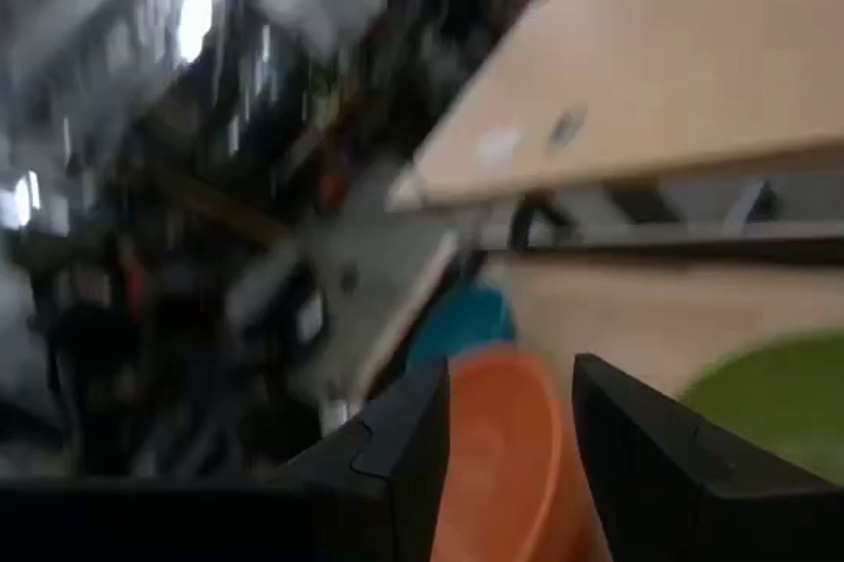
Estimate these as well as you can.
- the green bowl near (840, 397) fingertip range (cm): 24
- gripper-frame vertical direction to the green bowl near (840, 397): down
